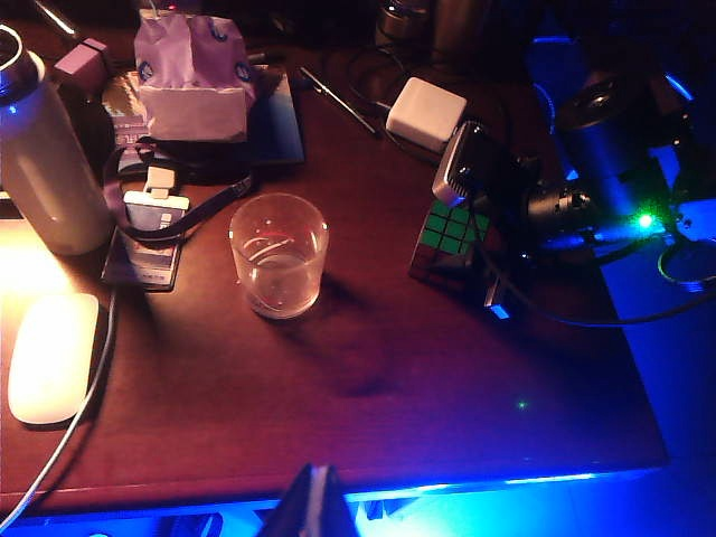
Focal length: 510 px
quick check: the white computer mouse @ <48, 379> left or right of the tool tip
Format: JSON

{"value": "left"}

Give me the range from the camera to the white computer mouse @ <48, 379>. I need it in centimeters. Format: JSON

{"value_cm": 40.4}

